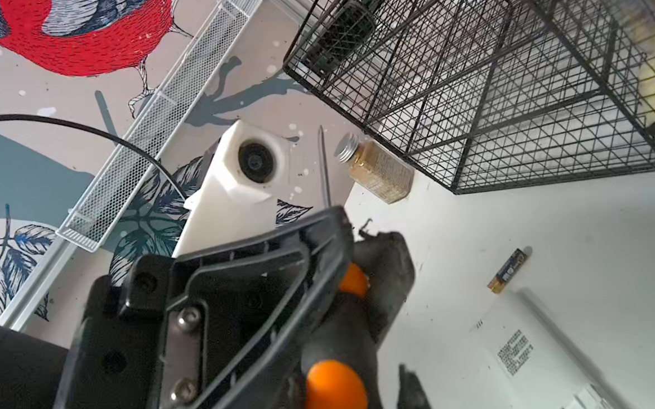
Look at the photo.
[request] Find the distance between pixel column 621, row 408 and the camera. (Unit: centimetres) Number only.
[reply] 22.4
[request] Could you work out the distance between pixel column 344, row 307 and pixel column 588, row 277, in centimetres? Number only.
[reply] 26.1
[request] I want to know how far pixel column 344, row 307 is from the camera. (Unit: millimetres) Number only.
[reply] 99
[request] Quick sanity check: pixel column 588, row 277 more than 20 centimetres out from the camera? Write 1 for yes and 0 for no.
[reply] 1
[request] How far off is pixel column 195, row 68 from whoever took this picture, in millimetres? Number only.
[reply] 609
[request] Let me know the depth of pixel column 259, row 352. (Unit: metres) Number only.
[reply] 0.104
